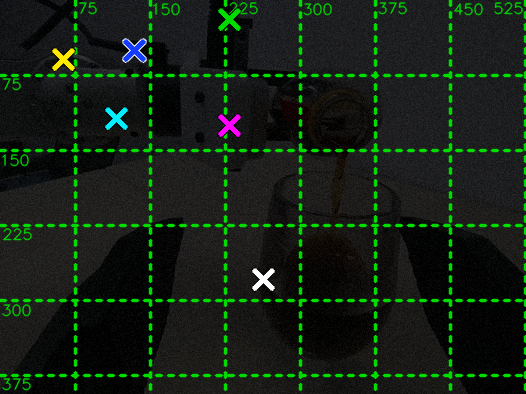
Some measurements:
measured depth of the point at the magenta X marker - 0.149 m
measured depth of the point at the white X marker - 0.171 m
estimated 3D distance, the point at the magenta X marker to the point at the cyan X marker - 0.086 m
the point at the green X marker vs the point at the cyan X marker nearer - The point at the green X marker
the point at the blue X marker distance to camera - 0.192 m
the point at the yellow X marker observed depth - 0.181 m
